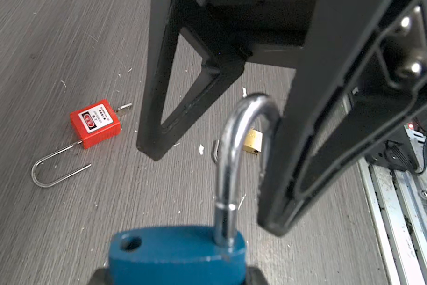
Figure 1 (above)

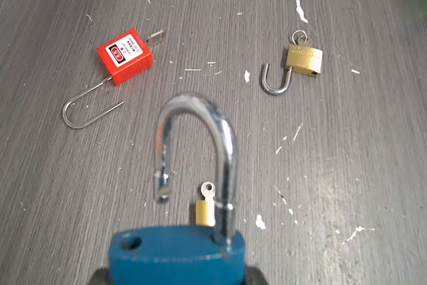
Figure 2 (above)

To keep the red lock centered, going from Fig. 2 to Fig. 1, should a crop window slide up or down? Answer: down
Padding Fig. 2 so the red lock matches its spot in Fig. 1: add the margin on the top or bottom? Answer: top
